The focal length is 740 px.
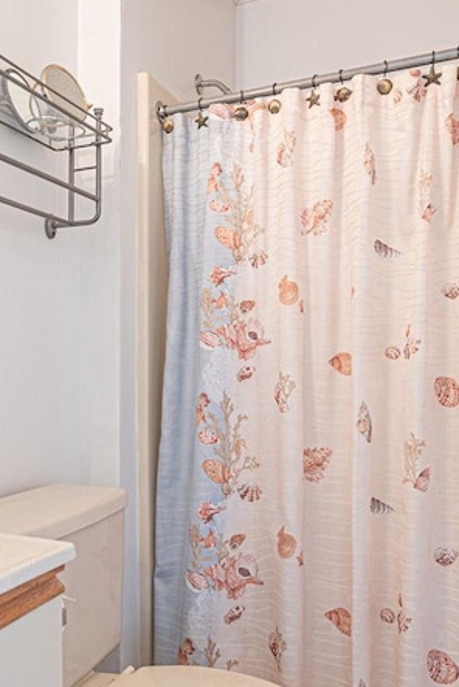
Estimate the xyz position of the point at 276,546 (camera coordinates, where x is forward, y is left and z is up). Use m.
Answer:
(1.94, -0.12, -0.53)

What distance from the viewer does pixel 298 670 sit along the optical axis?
1.91 m

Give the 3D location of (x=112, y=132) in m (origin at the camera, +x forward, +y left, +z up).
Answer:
(1.93, 0.31, 0.54)

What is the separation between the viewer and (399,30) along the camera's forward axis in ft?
8.84

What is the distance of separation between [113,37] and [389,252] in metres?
0.89

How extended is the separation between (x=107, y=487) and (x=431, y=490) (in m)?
0.79

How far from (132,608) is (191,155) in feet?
4.12

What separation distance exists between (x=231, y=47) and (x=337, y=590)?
77.2 inches

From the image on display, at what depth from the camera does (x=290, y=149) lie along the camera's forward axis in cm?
200

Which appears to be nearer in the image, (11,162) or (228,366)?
(11,162)

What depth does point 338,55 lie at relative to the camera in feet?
9.06

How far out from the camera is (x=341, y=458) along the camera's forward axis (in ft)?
6.35

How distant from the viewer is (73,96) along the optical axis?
1.80 meters

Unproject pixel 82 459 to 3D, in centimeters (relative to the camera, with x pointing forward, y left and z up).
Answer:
(190, 39, -31)

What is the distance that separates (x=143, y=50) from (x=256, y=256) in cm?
65

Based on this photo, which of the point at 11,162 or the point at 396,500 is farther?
the point at 396,500

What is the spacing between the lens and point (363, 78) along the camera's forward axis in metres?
1.97

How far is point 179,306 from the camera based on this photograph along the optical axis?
2.07m

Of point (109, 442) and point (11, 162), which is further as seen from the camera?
point (109, 442)

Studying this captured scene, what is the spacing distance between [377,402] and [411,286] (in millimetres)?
295

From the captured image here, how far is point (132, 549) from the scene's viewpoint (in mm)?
1965
